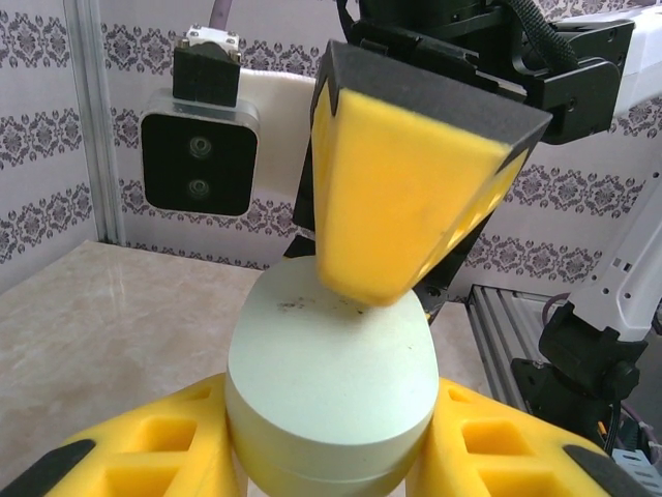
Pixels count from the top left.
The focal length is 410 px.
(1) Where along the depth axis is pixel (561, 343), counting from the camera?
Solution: 42.8 cm
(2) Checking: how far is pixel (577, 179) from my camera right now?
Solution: 66.1 cm
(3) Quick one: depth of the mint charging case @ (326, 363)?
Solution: 6.9 cm
